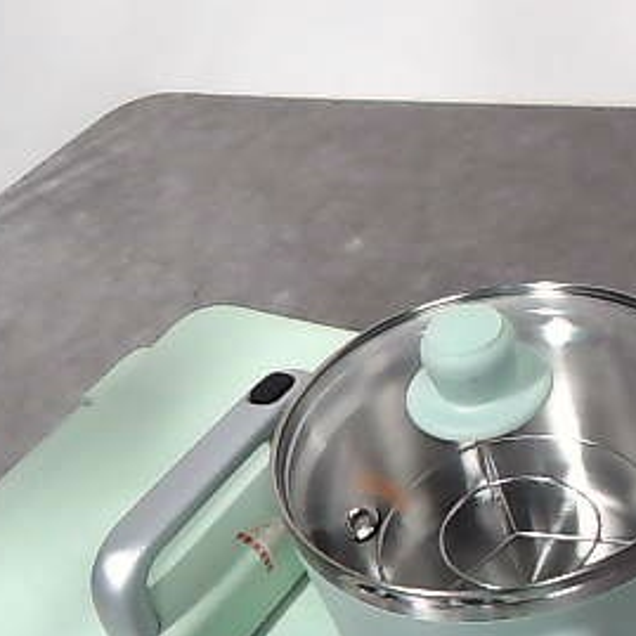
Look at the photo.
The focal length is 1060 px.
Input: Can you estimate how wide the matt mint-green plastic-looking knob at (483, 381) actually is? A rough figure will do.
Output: around 4 cm
